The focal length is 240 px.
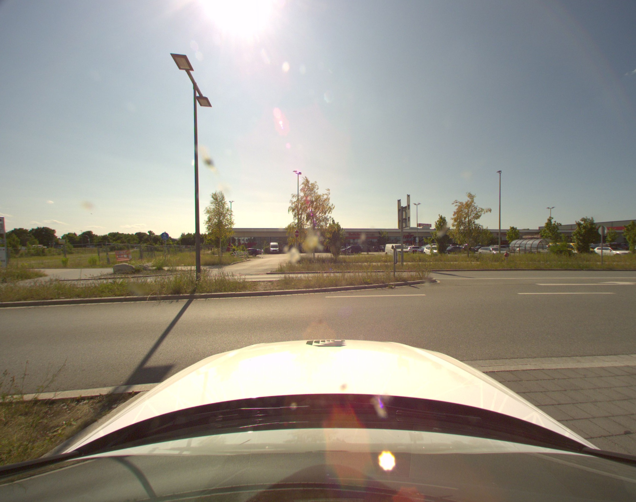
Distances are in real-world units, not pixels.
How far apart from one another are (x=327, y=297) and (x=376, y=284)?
239 cm

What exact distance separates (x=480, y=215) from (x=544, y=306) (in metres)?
19.0

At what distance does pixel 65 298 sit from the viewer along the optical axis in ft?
22.1

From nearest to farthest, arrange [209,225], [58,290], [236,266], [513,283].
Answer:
1. [58,290]
2. [513,283]
3. [236,266]
4. [209,225]

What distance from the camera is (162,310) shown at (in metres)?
5.66

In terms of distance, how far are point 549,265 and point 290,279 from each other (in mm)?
16901

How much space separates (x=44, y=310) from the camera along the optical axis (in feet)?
19.5

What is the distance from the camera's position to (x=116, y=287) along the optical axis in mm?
7570

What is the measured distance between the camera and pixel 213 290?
7.32 meters

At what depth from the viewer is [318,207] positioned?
71.9ft

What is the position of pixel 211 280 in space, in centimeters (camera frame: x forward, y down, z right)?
(768, 98, -360)

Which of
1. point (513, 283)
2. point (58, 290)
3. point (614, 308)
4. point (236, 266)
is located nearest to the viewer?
point (614, 308)

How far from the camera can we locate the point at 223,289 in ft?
25.3

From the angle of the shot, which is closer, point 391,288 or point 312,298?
point 312,298

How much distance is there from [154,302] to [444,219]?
95.4 feet

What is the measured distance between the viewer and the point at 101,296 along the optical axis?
6.99 metres

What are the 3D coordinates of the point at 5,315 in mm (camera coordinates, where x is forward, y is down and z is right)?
(5538, 1513, -7372)

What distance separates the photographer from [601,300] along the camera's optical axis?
6420 millimetres

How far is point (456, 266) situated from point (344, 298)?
38.2 feet

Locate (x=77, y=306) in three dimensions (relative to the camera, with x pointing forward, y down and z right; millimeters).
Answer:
(6371, 1498, -6552)

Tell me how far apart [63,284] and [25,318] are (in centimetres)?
271

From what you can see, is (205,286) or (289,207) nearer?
(205,286)

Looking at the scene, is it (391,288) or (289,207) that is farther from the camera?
(289,207)
